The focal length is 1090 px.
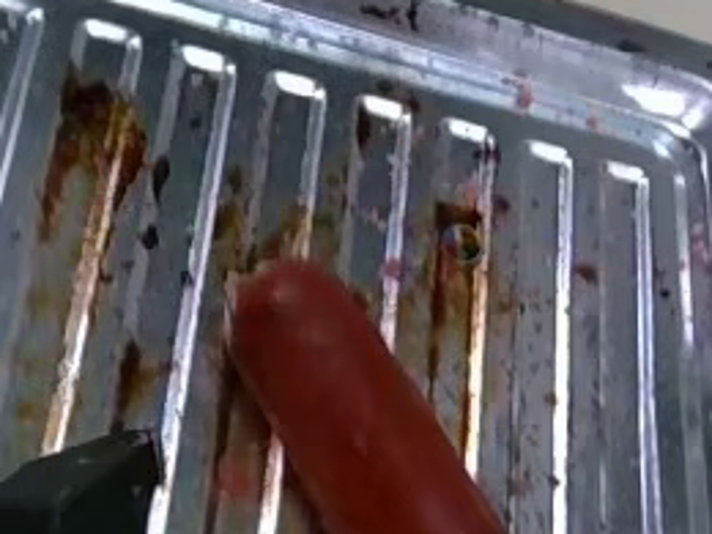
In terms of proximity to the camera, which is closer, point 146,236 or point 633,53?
point 146,236

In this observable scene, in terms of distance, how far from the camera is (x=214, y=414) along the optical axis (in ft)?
0.436

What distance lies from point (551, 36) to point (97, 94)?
0.229 feet

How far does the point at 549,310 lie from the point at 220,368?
49mm

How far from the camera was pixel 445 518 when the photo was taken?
0.401 feet

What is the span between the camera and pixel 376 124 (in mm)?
161

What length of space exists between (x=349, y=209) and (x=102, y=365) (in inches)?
1.64

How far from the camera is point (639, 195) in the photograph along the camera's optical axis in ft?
0.561

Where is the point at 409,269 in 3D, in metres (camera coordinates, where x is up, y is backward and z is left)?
(-0.001, -0.152, -0.007)

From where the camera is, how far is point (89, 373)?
0.428 ft

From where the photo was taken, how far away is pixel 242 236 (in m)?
0.146

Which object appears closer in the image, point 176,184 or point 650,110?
point 176,184

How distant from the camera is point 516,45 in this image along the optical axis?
0.565 ft

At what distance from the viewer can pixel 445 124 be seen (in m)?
0.165

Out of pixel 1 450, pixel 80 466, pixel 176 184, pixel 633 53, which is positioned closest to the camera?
pixel 80 466

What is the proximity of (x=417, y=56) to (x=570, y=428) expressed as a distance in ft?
0.200

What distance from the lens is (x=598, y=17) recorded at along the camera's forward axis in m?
0.175

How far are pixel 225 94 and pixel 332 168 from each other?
18 millimetres

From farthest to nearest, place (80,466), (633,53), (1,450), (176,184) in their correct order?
(633,53) → (176,184) → (1,450) → (80,466)

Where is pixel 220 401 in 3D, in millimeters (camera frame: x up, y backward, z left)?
(-17, -134, 17)

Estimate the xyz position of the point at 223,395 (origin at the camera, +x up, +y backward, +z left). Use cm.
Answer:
(-1.6, -13.4, 1.7)

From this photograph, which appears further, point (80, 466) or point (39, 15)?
point (39, 15)

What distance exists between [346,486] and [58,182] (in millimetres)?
54
